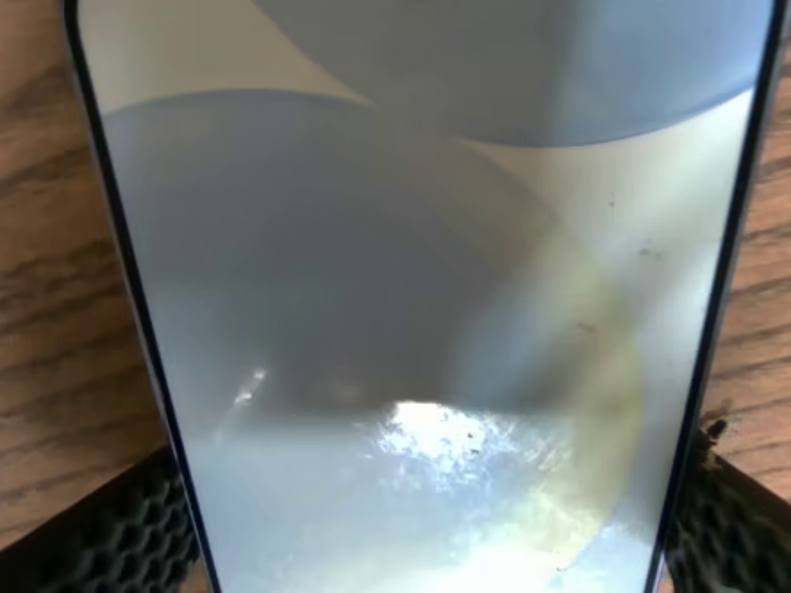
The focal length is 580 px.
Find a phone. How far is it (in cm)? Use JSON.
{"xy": [429, 136], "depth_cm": 6.2}
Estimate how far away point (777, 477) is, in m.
0.098
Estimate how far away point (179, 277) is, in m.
0.070
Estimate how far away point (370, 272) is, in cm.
6.9
